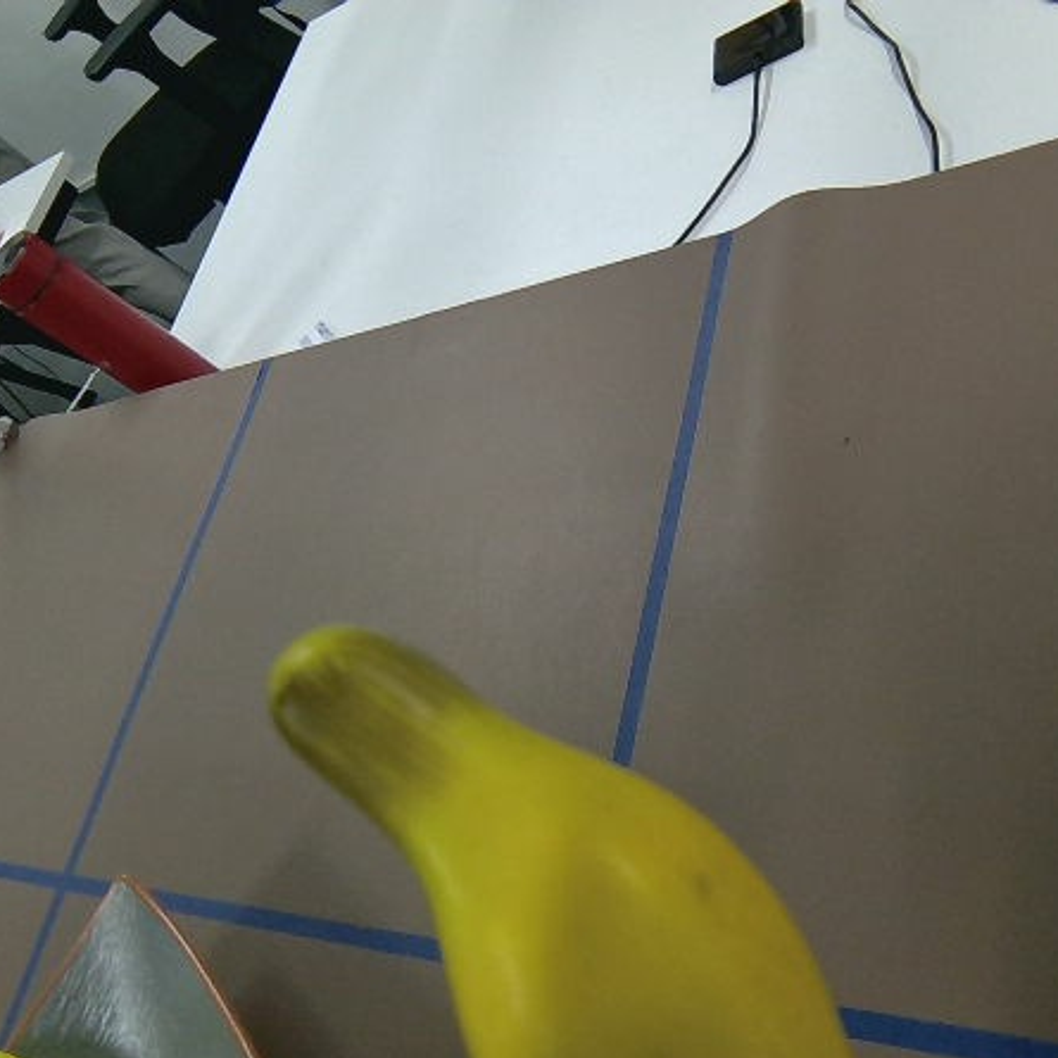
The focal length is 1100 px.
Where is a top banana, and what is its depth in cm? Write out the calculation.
Pixel: (640, 997)
Edge pixels: (446, 964), (710, 822)
Apparent size = sqrt((710 - 446)^2 + (964 - 822)^2) = 300 px
Actual size ≈ 3.3 cm
Distance = focal length * actual size / apparent size = 1100 * 3.3 / 300 = 12.1 cm
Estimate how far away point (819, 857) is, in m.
0.424
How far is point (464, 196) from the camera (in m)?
1.002
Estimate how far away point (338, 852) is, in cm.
56.9
